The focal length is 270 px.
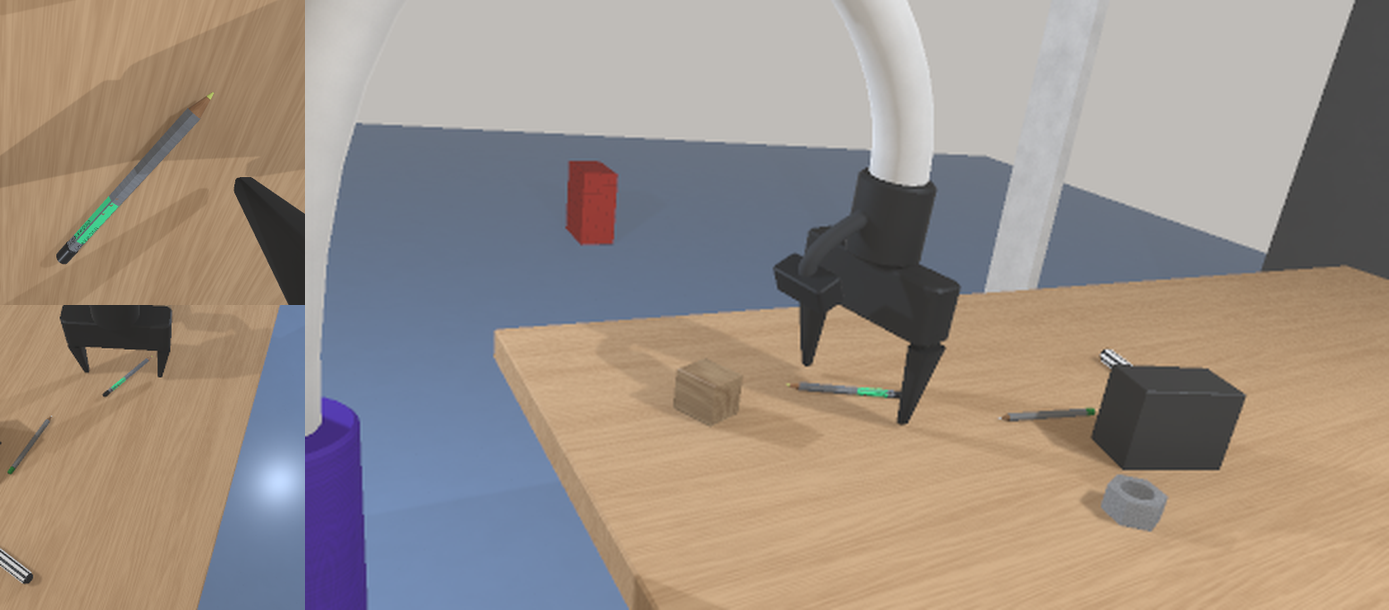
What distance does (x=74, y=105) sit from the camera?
0.101 metres

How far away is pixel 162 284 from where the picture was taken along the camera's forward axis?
0.153 meters

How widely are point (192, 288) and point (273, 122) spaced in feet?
0.341

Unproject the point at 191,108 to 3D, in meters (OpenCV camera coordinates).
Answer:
(0.015, -0.017, 0.102)

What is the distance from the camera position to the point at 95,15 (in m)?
0.088

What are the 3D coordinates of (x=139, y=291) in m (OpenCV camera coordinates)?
(-0.008, 0.079, 0.154)

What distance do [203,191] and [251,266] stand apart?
0.061 metres

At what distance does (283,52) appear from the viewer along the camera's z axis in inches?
4.02

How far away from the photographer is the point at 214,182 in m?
0.125

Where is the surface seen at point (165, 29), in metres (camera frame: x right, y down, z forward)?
(0.005, -0.043, 0.093)

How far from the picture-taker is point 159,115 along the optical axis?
0.107 meters

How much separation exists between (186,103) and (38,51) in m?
0.058

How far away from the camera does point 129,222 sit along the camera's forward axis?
13.0cm

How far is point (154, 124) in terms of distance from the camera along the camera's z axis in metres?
0.109

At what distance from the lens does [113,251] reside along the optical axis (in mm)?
138

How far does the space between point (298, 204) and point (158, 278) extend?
0.083 metres
